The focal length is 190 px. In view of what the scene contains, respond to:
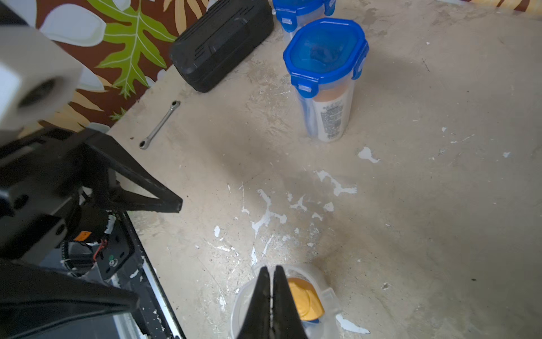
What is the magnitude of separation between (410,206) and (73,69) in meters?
0.345

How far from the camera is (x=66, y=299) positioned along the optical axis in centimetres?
9.1

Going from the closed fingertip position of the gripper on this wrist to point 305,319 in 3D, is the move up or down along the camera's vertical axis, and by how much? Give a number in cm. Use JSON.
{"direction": "down", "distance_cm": 5.9}

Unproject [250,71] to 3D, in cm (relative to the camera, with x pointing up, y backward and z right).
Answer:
(20.9, -44.2, -4.3)

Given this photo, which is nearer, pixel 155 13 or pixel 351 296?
pixel 351 296

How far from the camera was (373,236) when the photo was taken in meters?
0.260

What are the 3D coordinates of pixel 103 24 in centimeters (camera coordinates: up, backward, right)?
(32.1, -45.4, -39.7)

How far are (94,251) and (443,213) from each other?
0.596 m

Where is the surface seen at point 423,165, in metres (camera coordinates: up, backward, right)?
(0.005, -0.271, 0.220)

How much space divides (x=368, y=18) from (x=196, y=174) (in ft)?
1.526

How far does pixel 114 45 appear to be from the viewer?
488mm

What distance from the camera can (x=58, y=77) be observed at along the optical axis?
0.089 m

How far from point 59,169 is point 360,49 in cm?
26.6

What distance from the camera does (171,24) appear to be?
55.1 cm

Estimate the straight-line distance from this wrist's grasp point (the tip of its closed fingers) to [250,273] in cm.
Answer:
22.0

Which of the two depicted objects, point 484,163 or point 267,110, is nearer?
point 484,163

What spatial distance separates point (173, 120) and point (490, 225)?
0.578m

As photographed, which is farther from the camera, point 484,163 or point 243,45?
point 243,45

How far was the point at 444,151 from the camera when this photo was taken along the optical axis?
0.270 meters

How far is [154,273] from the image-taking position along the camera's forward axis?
34.0cm

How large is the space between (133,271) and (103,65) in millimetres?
485

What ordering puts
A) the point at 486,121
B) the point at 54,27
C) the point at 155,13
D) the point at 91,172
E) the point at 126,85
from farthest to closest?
the point at 126,85 > the point at 155,13 > the point at 54,27 > the point at 486,121 > the point at 91,172

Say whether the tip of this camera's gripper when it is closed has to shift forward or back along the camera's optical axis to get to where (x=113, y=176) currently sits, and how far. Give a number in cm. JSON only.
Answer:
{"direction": "forward", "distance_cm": 6.6}

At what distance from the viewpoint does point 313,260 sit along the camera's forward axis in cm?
27.1

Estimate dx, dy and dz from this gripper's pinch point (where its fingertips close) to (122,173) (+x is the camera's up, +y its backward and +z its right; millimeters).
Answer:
(48, -55, -117)

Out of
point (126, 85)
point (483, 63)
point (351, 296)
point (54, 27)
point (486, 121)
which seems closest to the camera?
point (351, 296)

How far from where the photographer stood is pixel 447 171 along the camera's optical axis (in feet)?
0.856
